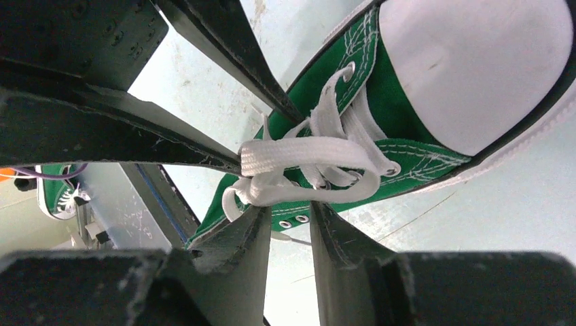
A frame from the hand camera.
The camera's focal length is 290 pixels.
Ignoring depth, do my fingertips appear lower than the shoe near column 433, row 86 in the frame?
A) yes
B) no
A
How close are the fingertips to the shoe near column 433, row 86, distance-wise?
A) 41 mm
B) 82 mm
B
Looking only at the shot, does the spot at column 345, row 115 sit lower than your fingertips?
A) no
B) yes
A
